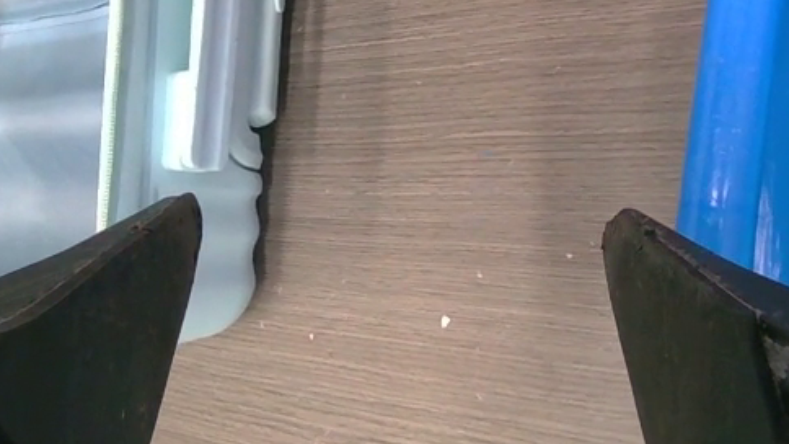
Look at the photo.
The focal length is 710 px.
Please find the distance between the blue tub at (778,72) and the gripper's fingertips. (in centimeters) No need to be exact.
=> Close to 11 cm.
